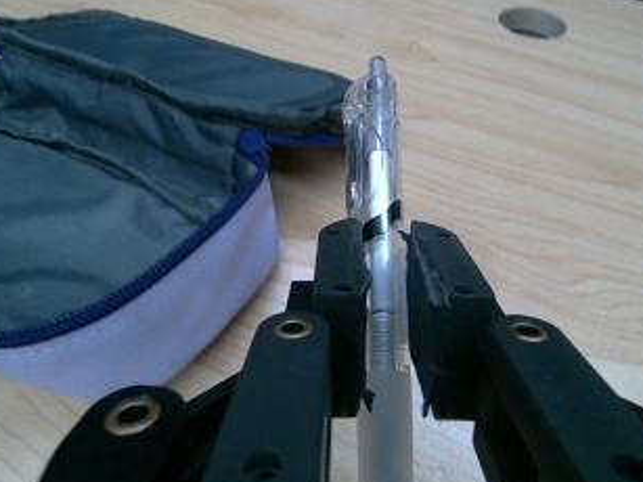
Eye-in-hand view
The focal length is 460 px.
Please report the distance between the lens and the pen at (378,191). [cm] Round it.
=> Approx. 11 cm
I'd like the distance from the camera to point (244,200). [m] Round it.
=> Approx. 0.16 m
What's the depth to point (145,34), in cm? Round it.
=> Approx. 28 cm
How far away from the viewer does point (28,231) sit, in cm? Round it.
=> Approx. 20 cm
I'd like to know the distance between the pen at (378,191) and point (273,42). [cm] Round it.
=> Approx. 24 cm
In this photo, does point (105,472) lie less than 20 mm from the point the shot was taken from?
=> Nope
